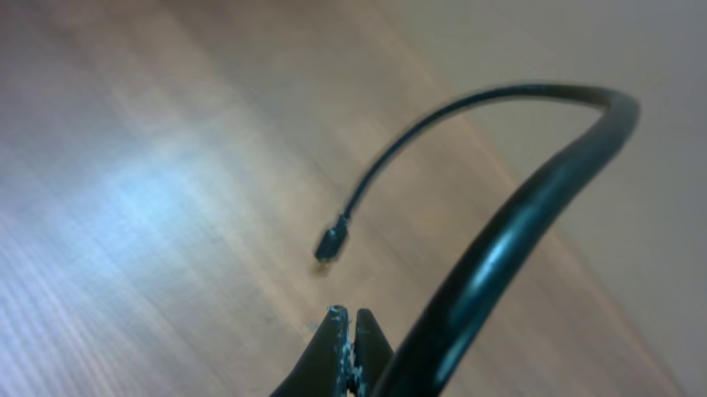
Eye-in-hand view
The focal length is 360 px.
<question>Say which is more distant from the camera: the spot at [658, 167] or the spot at [251, 345].</question>
<answer>The spot at [658, 167] lies farther out.</answer>
<question>what's the real distance the spot at [435, 75] to the spot at [430, 159]</question>
<answer>They're about 0.143 m apart.</answer>
<question>Out of the spot at [491, 212] and the spot at [35, 356], which one is the farther away?</question>
<answer>The spot at [491, 212], I'd say.</answer>
<question>hey which is further back, the spot at [430, 159] or the spot at [336, 197]</question>
<answer>I'd go with the spot at [430, 159].</answer>
<question>Depth to the spot at [435, 75], please.</question>
<answer>Somewhere near 0.524 m.</answer>
<question>The spot at [35, 356] from the spot at [336, 197], distance?</question>
<answer>My estimate is 0.277 m.</answer>
